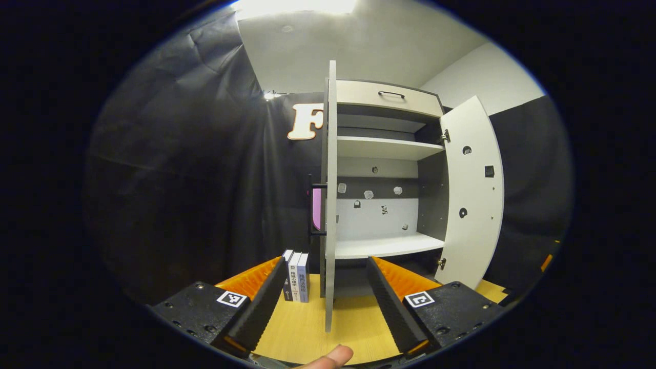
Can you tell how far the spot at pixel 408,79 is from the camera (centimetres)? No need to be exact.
162 cm from the camera.
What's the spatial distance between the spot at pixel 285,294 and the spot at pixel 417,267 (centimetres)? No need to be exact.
Best guess: 68 cm.
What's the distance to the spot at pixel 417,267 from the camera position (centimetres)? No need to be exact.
The spot at pixel 417,267 sits about 67 cm away.
